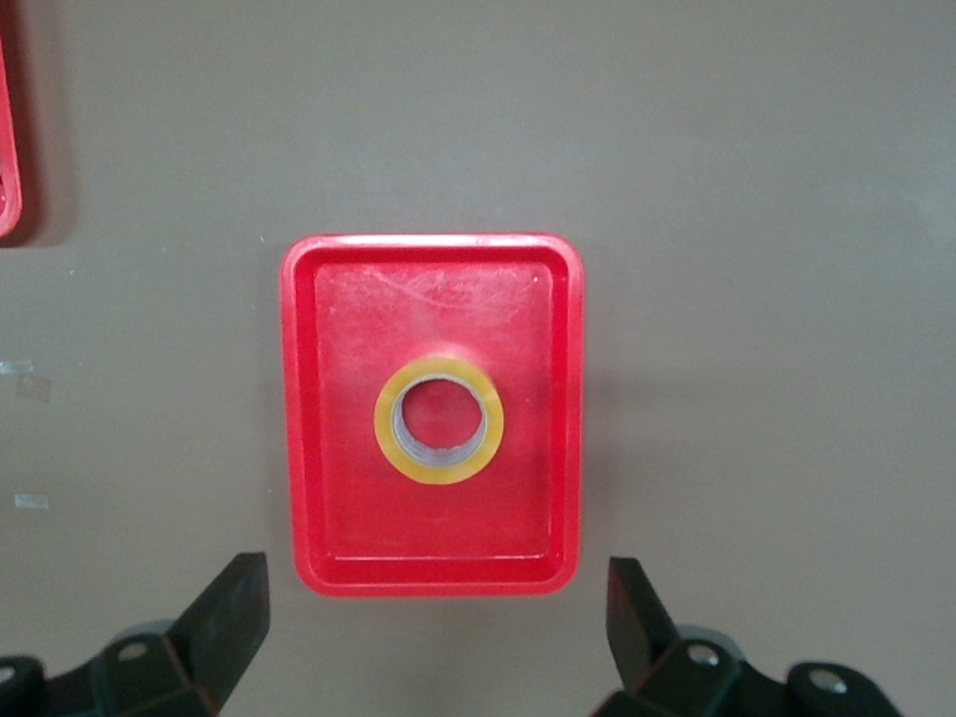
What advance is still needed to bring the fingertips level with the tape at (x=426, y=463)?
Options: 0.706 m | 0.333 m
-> 0.333 m
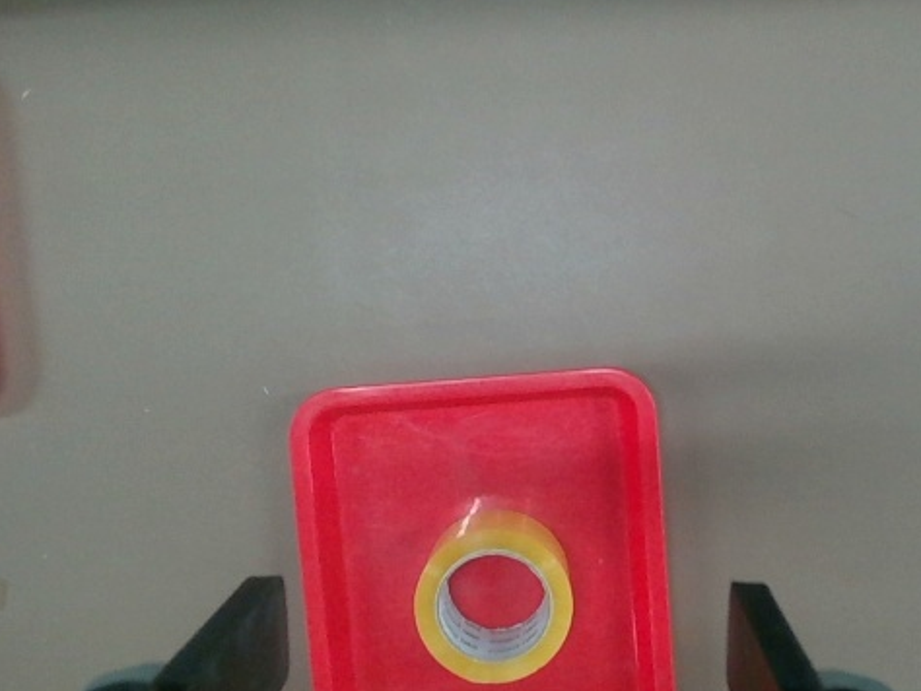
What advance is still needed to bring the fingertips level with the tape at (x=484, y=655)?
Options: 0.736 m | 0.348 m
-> 0.348 m
